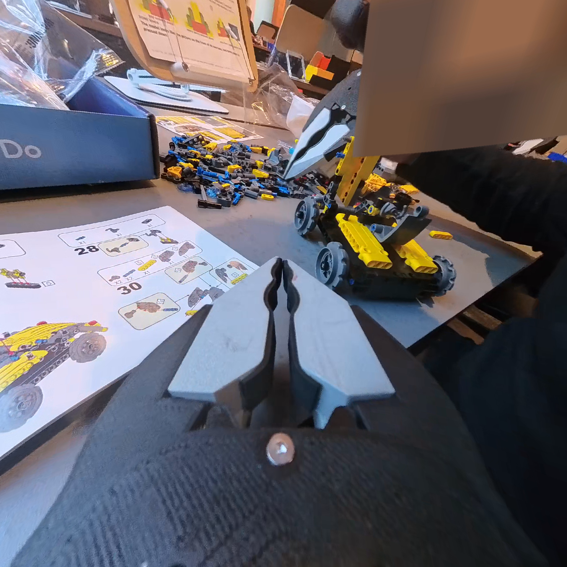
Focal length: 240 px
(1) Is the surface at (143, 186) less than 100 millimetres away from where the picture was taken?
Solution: No
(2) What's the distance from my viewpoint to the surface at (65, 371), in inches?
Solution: Somewhere near 4.0 inches.
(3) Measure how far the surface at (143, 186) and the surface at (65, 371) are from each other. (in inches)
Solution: I'd say 8.0 inches.
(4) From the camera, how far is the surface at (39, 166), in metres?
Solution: Estimated at 0.178 metres.
